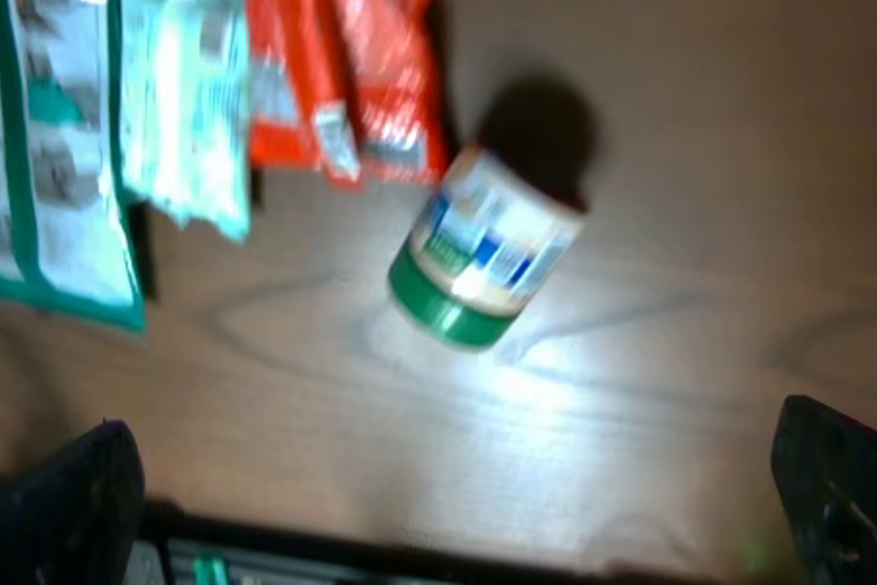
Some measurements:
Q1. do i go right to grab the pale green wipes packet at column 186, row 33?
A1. no

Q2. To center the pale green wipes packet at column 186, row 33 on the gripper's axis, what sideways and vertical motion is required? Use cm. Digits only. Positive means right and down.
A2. (-12.8, -3.2)

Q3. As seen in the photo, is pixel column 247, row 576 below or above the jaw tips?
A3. below

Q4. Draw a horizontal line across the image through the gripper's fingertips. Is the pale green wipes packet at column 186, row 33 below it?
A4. no

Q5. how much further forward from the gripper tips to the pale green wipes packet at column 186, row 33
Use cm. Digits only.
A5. 25.0

